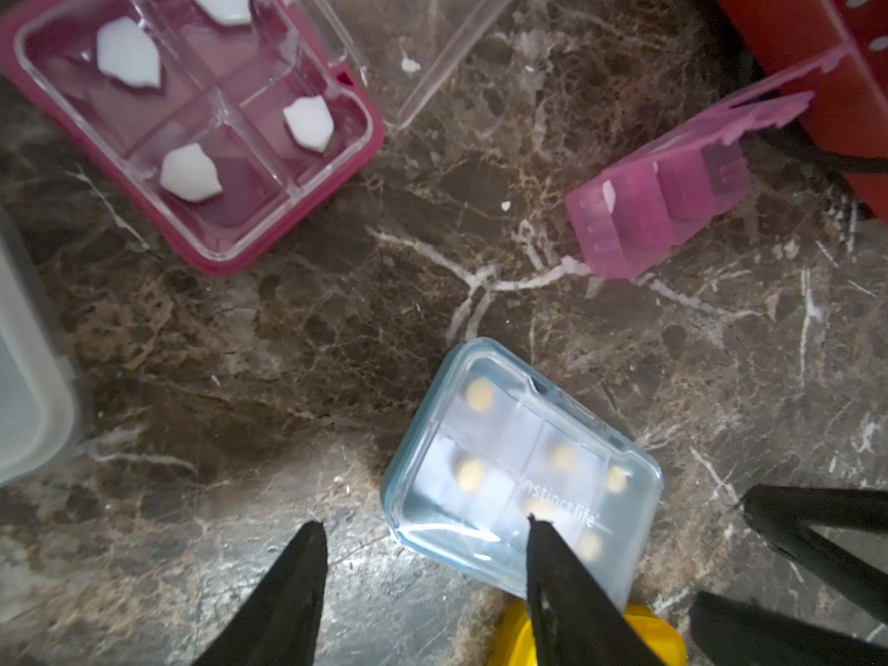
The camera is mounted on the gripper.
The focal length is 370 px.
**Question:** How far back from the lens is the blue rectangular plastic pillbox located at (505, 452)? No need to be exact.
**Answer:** about 15 cm

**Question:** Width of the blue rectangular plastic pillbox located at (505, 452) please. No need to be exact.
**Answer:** about 7 cm

